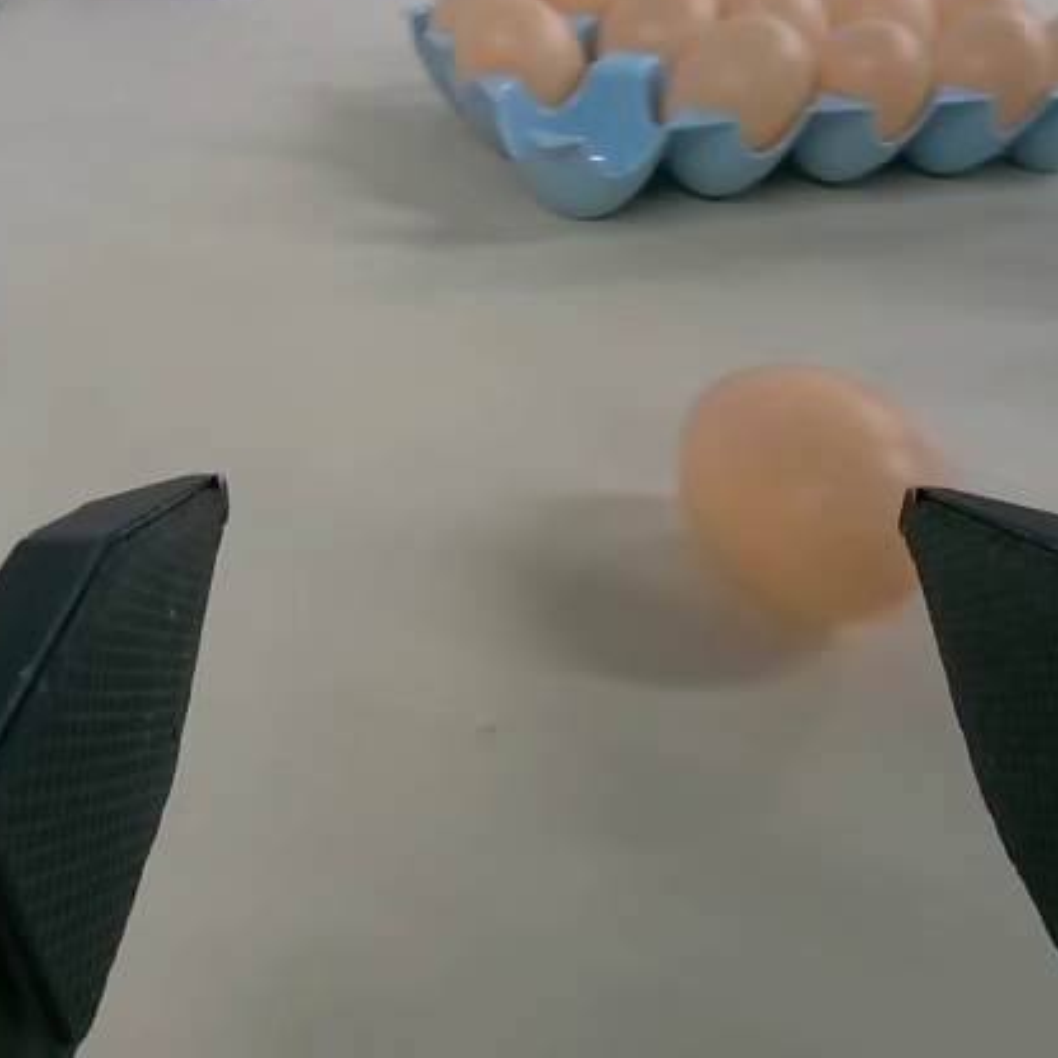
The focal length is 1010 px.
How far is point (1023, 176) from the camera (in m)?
0.35
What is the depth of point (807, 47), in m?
0.30
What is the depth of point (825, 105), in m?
0.29
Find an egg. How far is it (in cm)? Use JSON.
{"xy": [754, 72], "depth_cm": 29.0}
